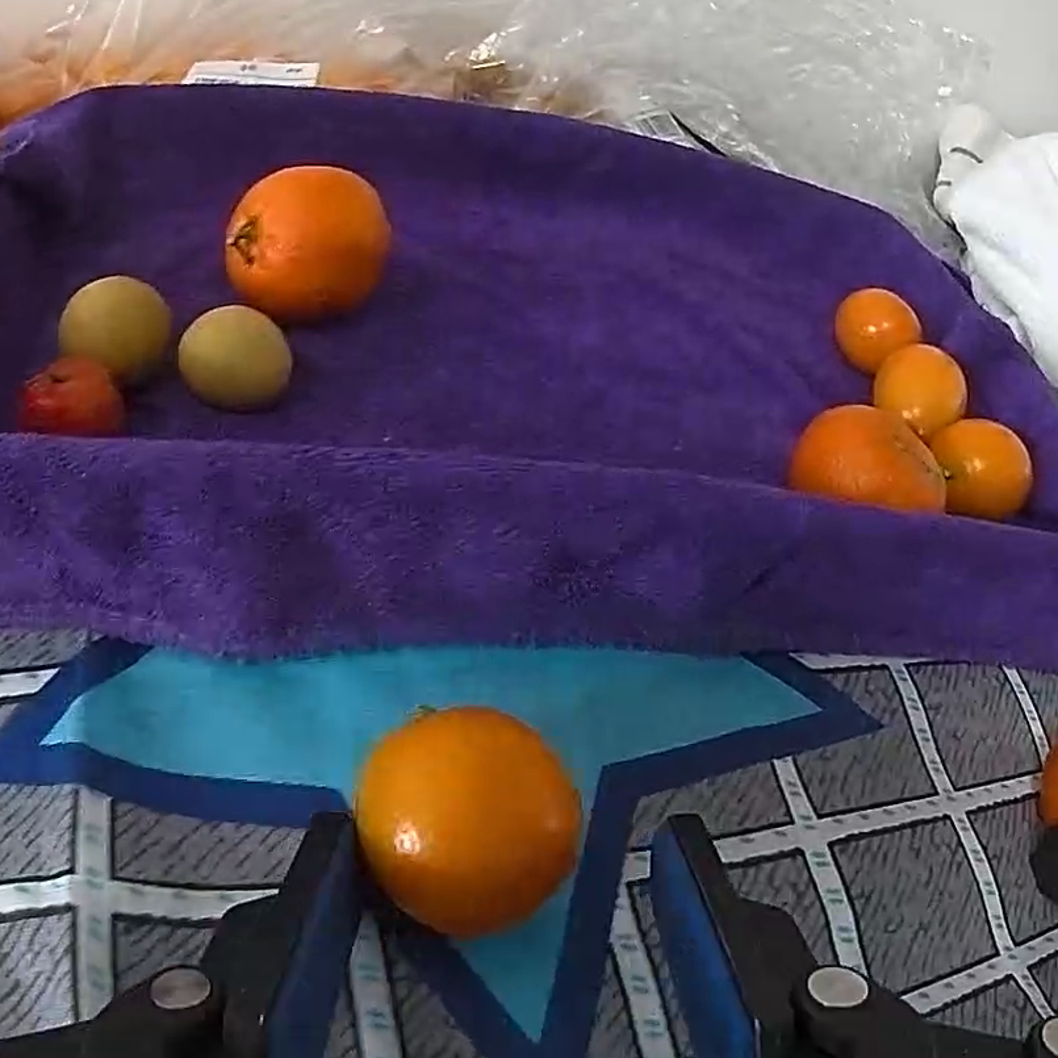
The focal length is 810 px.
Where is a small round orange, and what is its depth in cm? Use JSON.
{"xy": [469, 818], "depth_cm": 10.5}
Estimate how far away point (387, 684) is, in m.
0.144
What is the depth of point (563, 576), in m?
0.142
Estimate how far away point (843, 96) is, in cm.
32.8
